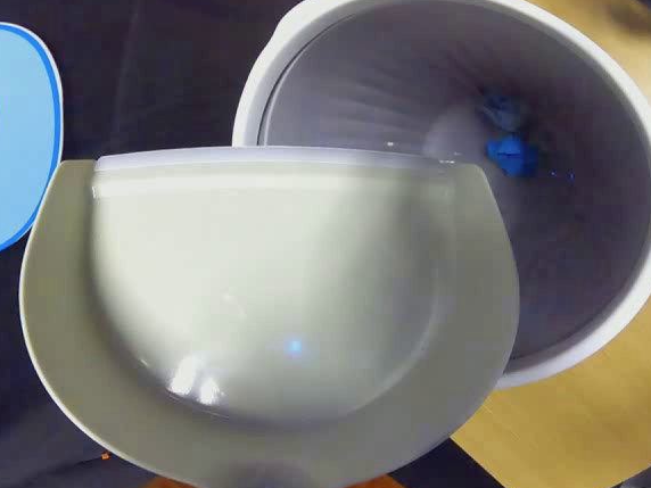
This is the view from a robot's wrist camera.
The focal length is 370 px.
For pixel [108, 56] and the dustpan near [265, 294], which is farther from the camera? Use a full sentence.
In terms of distance to the camera, between pixel [108, 56] and the dustpan near [265, 294] the larger belongs to pixel [108, 56].
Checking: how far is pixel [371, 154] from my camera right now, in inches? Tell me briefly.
The camera sees pixel [371, 154] at a depth of 6.6 inches.
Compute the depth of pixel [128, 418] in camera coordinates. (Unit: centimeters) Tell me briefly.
The distance from the camera to pixel [128, 418] is 10.6 centimeters.
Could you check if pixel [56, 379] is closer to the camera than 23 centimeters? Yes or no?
yes
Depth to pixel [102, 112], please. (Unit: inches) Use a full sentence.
The estimated depth of pixel [102, 112] from the camera is 12.7 inches.
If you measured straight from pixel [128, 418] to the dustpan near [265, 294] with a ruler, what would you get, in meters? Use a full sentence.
The 3D distance between pixel [128, 418] and the dustpan near [265, 294] comes to 0.081 meters.
